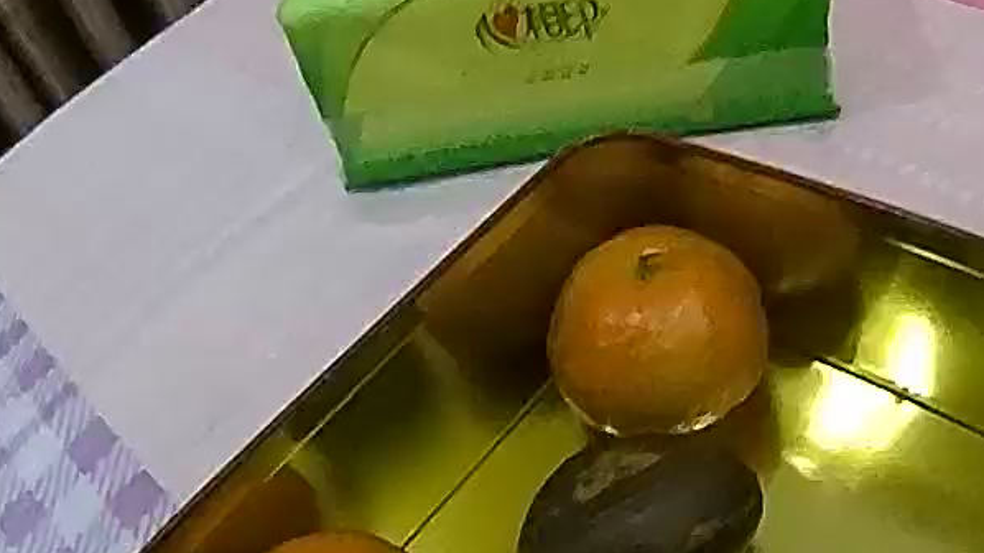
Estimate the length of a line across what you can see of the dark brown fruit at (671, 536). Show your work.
Actual size ≈ 3.8 cm
Edges: (518, 547), (756, 531)
Size in the image = sqrt((756 - 518)^2 + (547 - 531)^2) = 239 px
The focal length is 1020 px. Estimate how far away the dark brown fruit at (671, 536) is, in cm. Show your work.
Distance = focal length * actual size / size in the image = 1020 * 3.8 / 239 = 16.2 cm
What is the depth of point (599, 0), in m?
0.219
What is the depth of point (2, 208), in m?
0.343
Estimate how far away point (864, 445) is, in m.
0.180
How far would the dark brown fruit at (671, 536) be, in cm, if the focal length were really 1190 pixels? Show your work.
Distance = focal length * actual size / size in the image = 1190 * 3.8 / 239 = 18.9 cm
